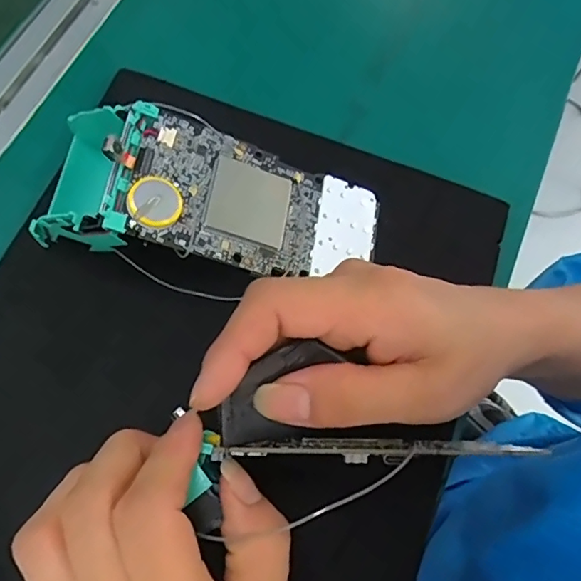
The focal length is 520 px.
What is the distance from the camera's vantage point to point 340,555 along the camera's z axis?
24.3 cm

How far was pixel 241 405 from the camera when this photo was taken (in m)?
0.178

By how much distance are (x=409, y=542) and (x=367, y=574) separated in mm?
25

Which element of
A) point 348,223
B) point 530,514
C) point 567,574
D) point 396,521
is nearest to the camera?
point 567,574

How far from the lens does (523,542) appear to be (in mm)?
222

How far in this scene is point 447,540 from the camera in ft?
1.053

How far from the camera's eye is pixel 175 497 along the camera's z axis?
152 mm

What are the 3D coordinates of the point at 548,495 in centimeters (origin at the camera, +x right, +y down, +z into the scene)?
(11.1, 8.8, 22.2)

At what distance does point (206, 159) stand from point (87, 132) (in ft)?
0.250

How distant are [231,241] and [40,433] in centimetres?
13.2

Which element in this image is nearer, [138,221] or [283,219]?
[138,221]

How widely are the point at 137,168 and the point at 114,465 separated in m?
0.138

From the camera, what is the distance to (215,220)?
0.248 m

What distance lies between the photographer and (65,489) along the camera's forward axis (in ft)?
0.518

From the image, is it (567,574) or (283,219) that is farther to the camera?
(283,219)

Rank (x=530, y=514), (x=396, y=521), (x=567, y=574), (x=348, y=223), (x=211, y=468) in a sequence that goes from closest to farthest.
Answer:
(x=211, y=468), (x=567, y=574), (x=530, y=514), (x=396, y=521), (x=348, y=223)

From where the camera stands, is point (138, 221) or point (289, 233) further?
point (289, 233)

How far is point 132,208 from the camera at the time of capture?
235 mm

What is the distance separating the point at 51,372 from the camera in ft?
0.843

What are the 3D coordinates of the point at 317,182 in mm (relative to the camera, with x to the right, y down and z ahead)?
(14, -58, 280)

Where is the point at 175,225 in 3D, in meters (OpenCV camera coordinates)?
(-0.053, -0.030, 0.240)

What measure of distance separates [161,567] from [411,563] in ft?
0.479

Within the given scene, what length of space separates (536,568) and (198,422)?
0.501 ft
